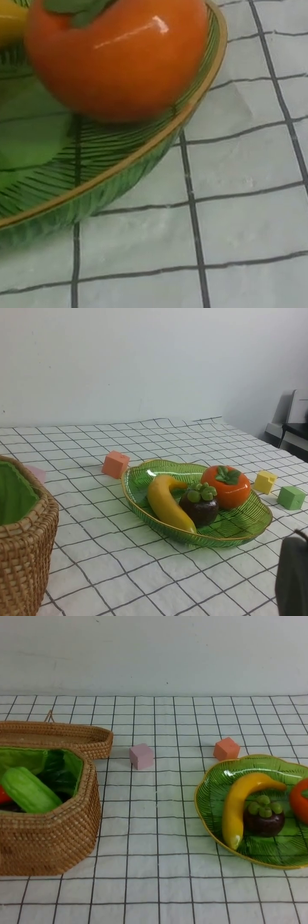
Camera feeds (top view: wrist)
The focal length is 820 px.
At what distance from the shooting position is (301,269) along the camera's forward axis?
11.66 inches

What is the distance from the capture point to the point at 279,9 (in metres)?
0.450

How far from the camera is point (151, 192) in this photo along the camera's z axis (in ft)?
1.124

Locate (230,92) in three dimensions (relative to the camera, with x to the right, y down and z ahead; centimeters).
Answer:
(3.6, -2.9, 39.1)

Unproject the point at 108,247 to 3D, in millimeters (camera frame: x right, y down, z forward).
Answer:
(-18, 36, 319)

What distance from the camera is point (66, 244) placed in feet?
1.063

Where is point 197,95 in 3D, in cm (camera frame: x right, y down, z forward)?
(1.7, -2.3, 33.1)

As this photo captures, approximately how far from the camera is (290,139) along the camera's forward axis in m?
0.357

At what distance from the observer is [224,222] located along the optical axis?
0.322 meters

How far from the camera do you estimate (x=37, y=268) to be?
0.316m

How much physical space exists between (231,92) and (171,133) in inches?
3.51

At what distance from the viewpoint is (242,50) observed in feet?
1.374

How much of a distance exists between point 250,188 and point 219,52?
58 mm

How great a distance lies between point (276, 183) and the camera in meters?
0.336
